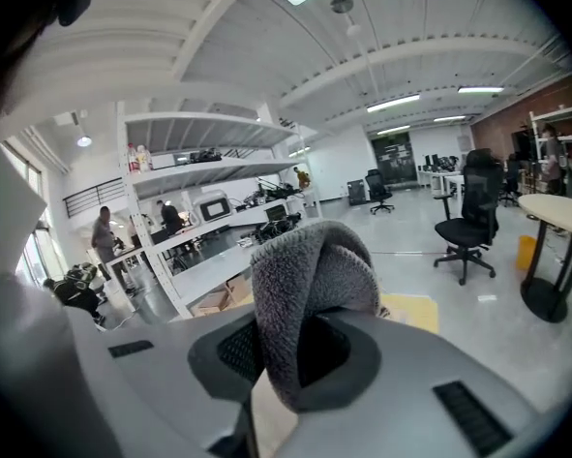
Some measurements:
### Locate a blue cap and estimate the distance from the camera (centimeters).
no blue cap visible

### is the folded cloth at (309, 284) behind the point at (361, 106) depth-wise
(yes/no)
no

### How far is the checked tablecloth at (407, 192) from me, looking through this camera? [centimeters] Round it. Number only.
checked tablecloth not found

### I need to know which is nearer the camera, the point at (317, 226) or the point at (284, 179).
point at (317, 226)

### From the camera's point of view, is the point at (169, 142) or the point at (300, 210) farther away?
point at (300, 210)

